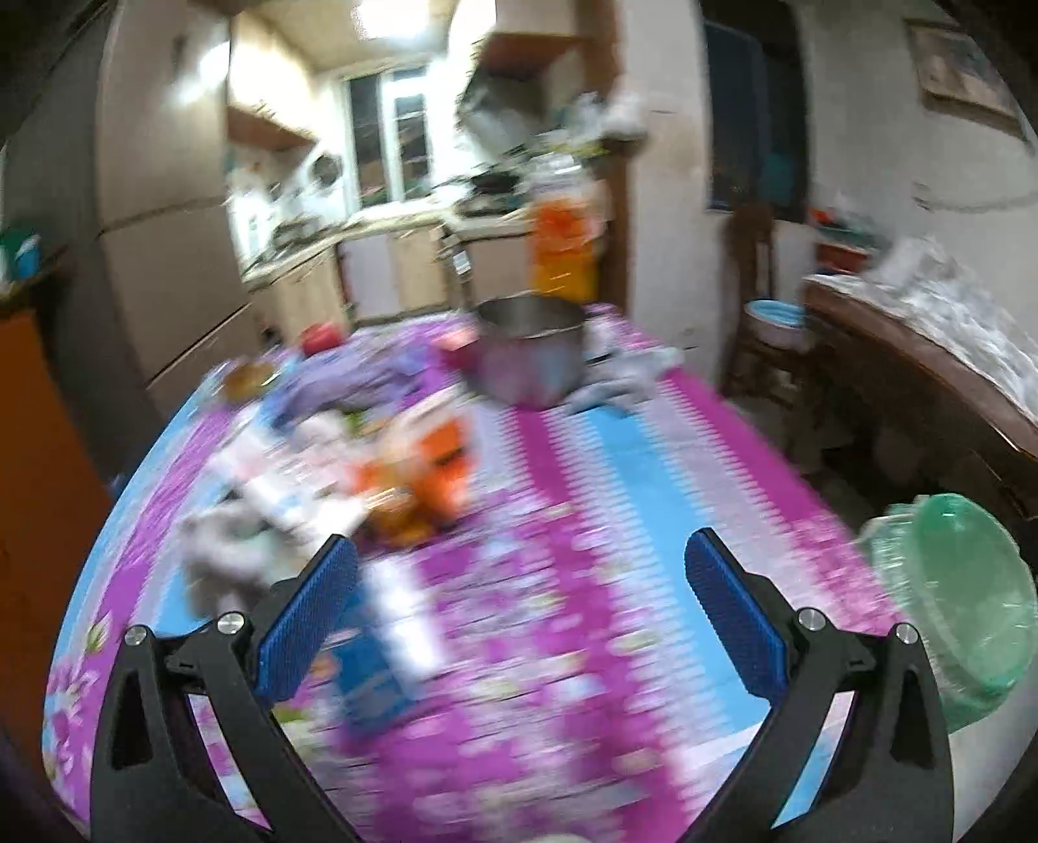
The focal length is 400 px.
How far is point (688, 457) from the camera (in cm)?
34.0
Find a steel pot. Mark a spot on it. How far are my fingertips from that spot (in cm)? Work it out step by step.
Where the fingertips would meet: at (522, 535), depth ≈ 13.1 cm
Steel pot: at (527, 361), depth ≈ 38.4 cm
Ahead = object depth − fingertip depth = 38.4 − 13.1 = 25.3 cm
Right of the fingertips ≈ 0.5 cm
Down from the fingertips ≈ -10.3 cm
Total distance = √(ahead² + right² + down²) = √(25.3² + 0.5² + (-10.3)²) = 27.3 cm
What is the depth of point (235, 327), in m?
0.88
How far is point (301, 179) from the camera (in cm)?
232.5
